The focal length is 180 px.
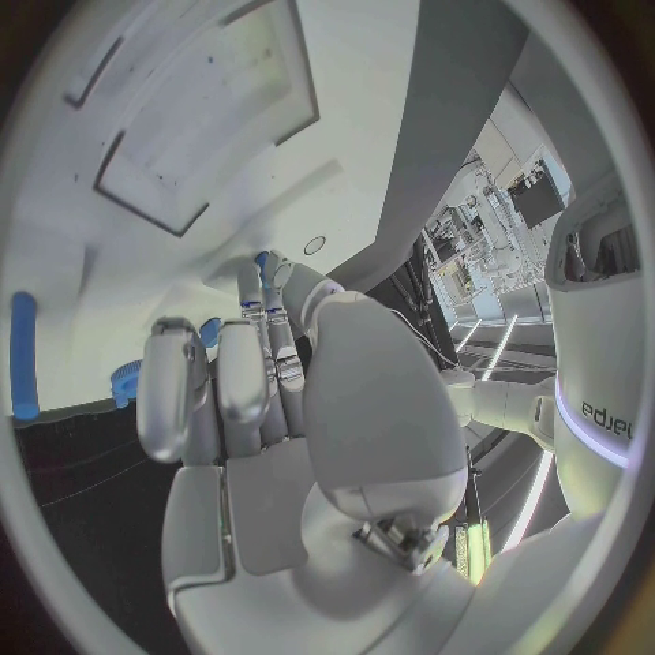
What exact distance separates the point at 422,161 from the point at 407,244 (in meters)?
0.28

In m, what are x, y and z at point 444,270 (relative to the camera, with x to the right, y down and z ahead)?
(2.052, -0.748, 2.620)

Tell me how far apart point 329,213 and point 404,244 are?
310mm

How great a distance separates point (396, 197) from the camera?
0.17m

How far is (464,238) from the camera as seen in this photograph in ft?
8.28

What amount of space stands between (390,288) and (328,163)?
617 millimetres

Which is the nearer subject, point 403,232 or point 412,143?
point 412,143

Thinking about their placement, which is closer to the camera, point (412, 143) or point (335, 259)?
point (412, 143)

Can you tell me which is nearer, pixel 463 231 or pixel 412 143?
pixel 412 143

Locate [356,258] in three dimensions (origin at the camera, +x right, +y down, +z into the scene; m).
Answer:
(0.056, -0.085, 0.277)

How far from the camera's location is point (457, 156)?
14.9cm

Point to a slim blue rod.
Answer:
[22, 371]

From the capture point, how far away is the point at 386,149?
104 millimetres

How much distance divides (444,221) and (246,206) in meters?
3.75

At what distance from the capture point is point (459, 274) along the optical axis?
2543mm

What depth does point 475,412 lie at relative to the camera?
0.33m

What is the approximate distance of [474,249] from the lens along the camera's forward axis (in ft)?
7.83

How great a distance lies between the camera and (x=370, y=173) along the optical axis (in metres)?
0.12
